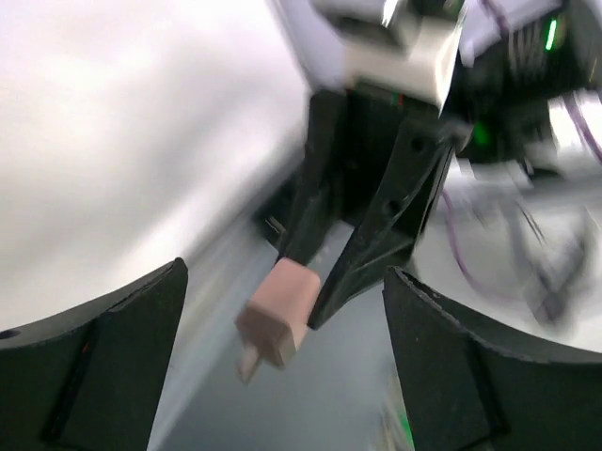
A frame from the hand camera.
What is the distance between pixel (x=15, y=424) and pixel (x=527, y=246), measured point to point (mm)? They're about 915 mm apart.
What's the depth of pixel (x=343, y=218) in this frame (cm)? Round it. It's roughly 21 cm from the lens.
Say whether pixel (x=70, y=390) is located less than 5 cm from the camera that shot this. no
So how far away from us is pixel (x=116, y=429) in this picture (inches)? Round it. Looks like 4 in.
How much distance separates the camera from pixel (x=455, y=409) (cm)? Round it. The depth is 8 cm.
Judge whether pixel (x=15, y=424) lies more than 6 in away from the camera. no
